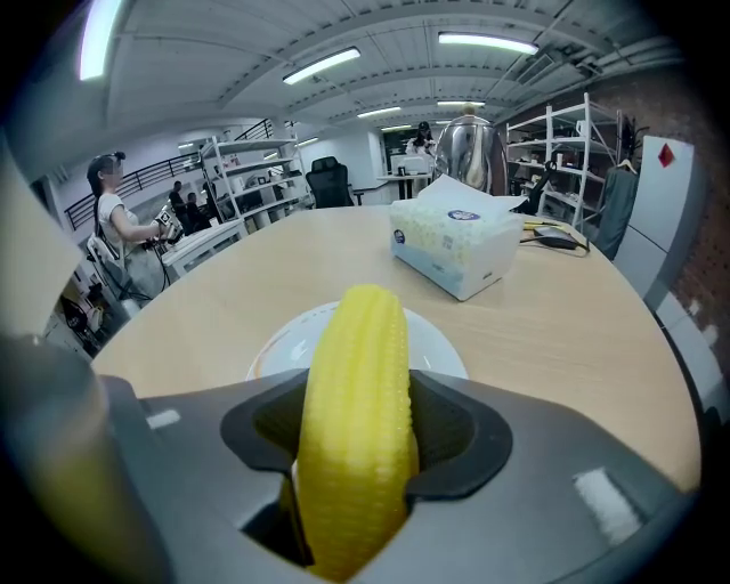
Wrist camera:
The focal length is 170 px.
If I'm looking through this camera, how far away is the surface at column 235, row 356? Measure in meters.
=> Estimated at 0.145 meters.
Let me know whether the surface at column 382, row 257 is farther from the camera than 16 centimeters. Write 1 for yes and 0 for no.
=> 1
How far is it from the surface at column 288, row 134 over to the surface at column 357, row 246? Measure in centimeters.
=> About 483.5 centimeters, straight-line.
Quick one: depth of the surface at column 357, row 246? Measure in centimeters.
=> It's 30.7 centimeters away.
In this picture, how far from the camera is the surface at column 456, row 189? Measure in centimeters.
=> That's 18.7 centimeters.
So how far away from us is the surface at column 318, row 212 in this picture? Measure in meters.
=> Maybe 0.621 meters.
